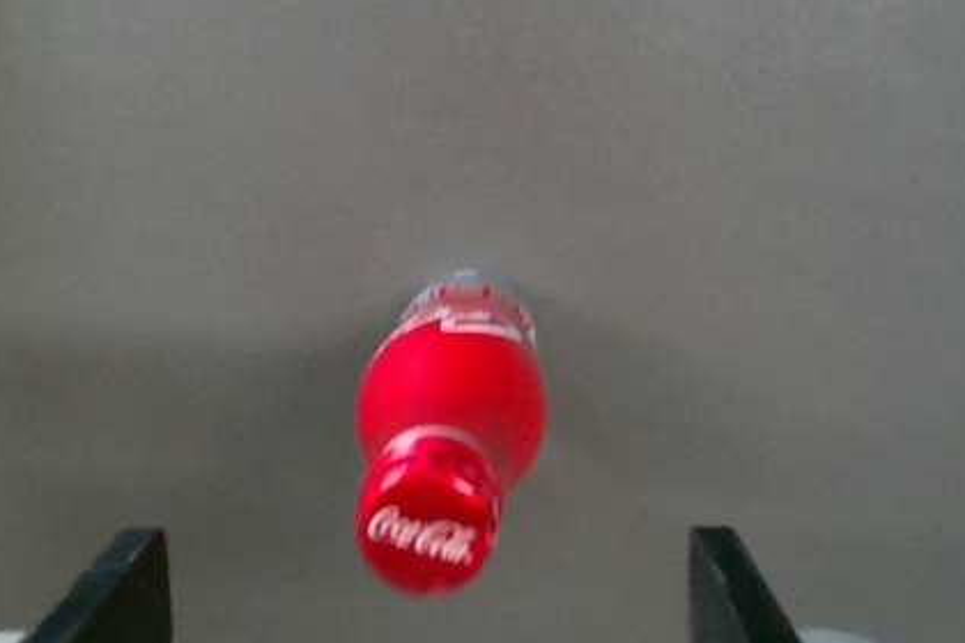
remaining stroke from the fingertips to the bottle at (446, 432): 4cm.
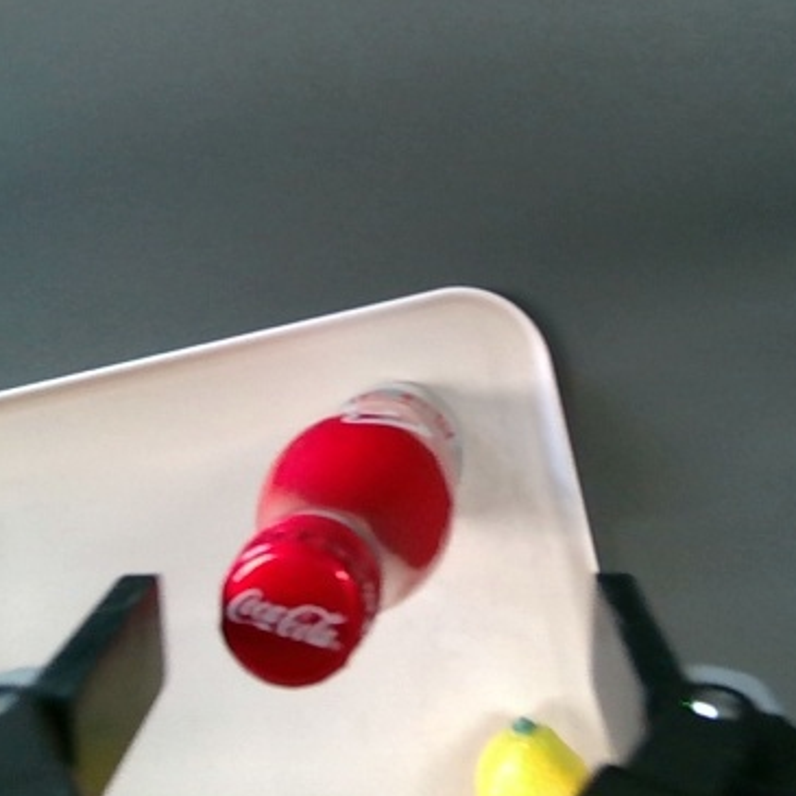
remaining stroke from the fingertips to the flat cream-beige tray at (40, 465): 18cm.
